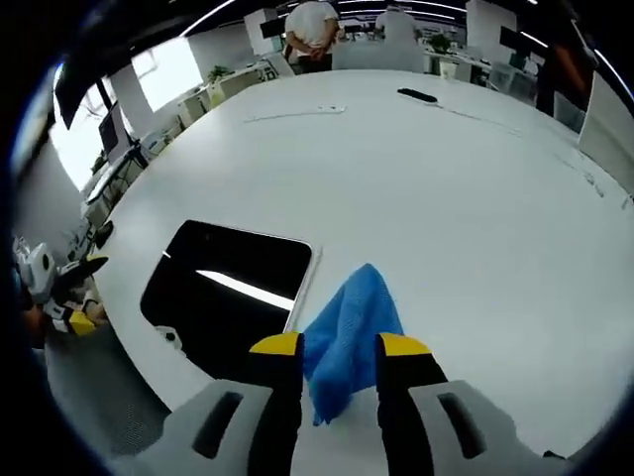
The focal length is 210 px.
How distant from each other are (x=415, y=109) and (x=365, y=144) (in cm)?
22.1

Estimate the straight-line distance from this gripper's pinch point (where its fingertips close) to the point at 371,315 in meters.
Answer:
0.032

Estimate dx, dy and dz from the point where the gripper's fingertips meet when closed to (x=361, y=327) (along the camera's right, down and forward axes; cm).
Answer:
(1.4, 0.9, 1.4)

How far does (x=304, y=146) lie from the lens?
0.331 metres

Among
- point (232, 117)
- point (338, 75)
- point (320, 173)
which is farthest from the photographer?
point (338, 75)

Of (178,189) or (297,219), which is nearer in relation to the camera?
(297,219)

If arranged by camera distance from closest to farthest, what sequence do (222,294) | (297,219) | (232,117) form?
(222,294)
(297,219)
(232,117)

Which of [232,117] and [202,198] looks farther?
[232,117]

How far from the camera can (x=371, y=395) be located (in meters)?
0.123

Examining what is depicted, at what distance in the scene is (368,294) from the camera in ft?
0.510

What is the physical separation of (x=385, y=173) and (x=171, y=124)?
14.703 feet

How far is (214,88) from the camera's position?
2.388 meters

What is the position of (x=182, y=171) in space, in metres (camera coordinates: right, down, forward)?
(-0.349, -0.167, 0.396)

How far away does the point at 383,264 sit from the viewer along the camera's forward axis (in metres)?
0.185

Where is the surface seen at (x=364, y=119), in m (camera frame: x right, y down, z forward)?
(0.075, -0.244, 0.369)

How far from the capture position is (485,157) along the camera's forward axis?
25.9 centimetres

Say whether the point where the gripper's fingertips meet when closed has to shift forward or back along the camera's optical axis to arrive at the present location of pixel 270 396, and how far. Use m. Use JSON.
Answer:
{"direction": "back", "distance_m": 0.075}

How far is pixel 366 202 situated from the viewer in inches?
9.11

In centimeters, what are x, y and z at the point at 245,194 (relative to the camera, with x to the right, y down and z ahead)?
(-11.7, -6.5, 27.8)

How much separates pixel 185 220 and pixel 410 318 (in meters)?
0.334

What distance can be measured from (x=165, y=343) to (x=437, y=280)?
11.71 inches

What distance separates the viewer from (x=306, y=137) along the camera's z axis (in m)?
0.351

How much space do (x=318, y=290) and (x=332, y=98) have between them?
0.525 meters

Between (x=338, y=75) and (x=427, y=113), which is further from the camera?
(x=338, y=75)

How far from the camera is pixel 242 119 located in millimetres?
513

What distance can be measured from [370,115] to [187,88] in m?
4.782

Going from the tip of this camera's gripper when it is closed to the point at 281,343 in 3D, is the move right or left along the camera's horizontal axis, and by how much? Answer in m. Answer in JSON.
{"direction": "left", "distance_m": 0.032}
